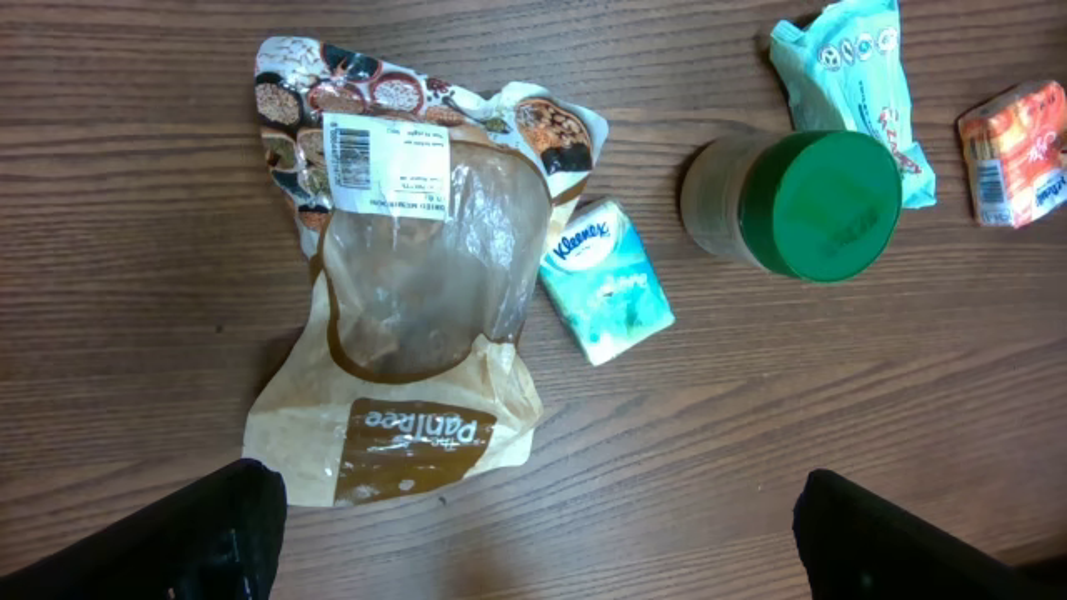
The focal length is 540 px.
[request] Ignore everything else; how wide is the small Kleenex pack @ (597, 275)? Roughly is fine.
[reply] 5cm
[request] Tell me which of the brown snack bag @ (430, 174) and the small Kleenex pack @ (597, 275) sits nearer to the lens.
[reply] The brown snack bag
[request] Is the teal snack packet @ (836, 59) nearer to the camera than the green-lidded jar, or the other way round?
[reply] The green-lidded jar
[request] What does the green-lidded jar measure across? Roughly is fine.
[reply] 6cm
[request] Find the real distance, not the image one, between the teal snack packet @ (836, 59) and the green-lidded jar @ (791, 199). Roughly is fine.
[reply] 11cm
